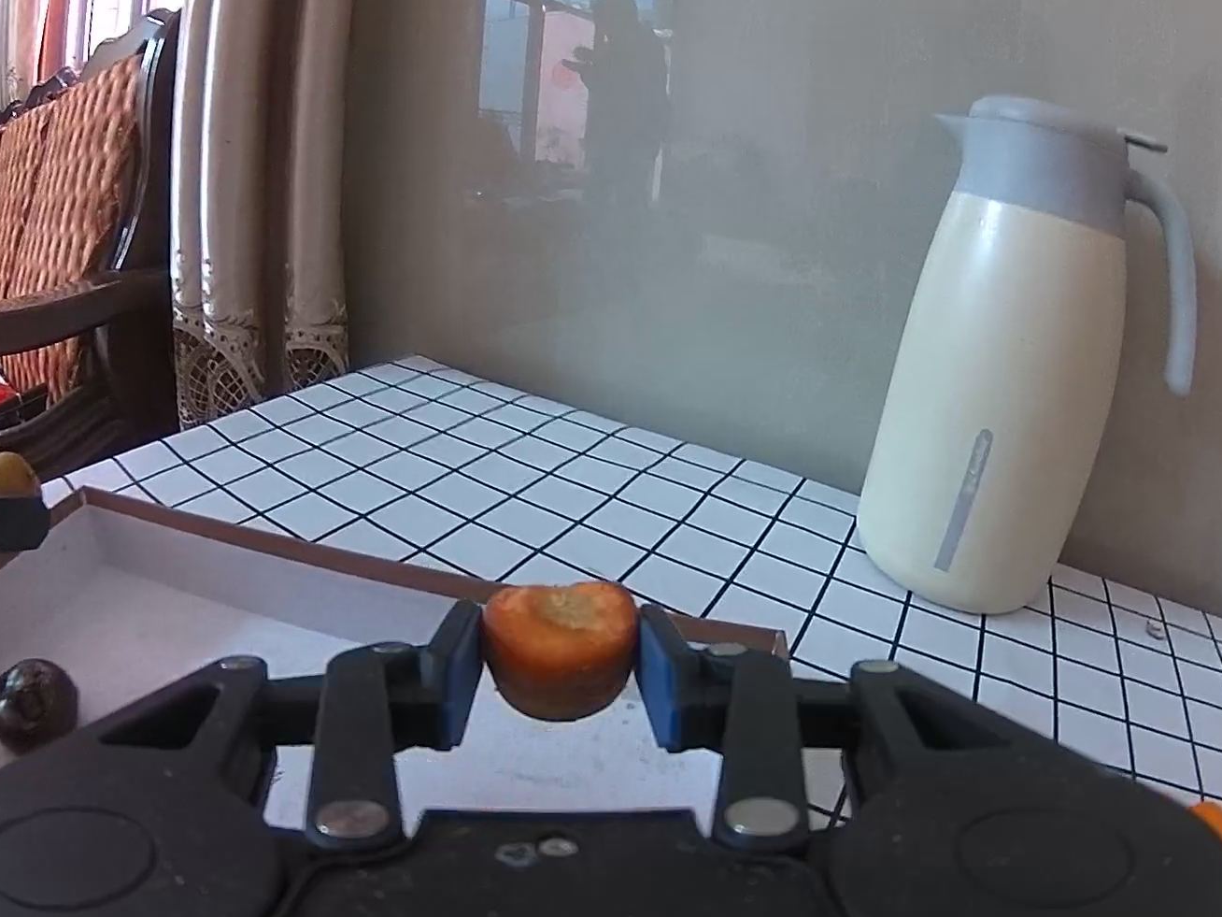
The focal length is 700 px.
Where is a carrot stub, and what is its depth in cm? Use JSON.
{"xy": [558, 648], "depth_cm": 12.8}
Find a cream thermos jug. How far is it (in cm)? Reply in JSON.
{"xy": [1004, 374], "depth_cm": 29.2}
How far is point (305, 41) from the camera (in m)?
0.535
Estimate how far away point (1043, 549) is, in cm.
31.7
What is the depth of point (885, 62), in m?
0.380
